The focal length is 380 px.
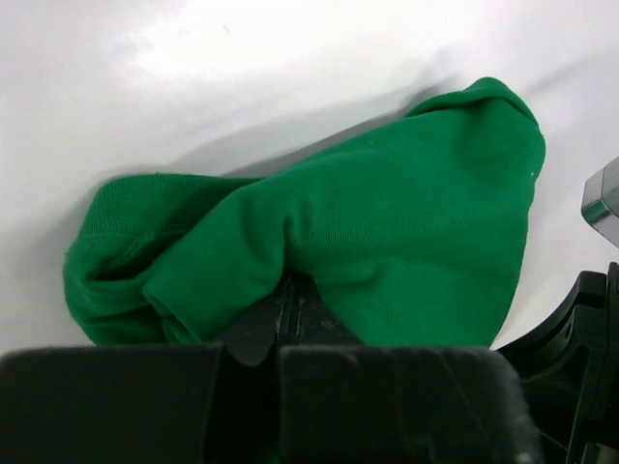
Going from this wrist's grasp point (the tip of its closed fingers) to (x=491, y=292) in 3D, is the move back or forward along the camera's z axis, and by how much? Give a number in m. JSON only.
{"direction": "forward", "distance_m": 0.026}

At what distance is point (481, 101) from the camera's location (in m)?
0.155

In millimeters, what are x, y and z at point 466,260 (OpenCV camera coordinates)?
(65, 10, 158)

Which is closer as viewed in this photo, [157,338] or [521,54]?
[157,338]

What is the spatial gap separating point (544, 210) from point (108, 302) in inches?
10.51

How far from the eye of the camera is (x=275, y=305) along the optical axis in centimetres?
10.7

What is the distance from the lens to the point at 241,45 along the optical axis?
0.114 meters

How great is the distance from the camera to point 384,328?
151 mm

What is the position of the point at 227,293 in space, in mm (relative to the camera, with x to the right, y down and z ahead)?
(-24, 16, 109)

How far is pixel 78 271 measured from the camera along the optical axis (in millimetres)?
101

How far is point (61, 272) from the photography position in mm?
106

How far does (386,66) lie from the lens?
5.77 inches

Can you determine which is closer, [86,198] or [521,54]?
[86,198]

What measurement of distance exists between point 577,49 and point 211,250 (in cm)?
24.4

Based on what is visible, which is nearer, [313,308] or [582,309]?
[313,308]

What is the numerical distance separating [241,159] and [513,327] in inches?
10.17

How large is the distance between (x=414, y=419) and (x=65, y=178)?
0.346 feet

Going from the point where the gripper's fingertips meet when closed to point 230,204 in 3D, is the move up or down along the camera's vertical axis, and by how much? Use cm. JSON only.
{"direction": "up", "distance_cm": 2.6}

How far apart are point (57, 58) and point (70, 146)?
0.021 metres

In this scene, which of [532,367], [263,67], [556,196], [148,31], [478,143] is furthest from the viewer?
[556,196]

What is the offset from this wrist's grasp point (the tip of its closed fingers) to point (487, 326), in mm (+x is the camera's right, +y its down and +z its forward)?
(92, 27, 34)

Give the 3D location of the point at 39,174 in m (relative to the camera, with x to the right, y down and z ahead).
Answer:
(-0.070, -0.016, 0.096)

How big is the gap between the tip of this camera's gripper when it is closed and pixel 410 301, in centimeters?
4.7

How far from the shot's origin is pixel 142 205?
0.109m

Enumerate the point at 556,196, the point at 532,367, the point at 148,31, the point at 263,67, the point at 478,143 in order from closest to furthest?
the point at 148,31 < the point at 263,67 < the point at 478,143 < the point at 532,367 < the point at 556,196

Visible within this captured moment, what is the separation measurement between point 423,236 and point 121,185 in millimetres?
99

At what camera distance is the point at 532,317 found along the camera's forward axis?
30.4 cm
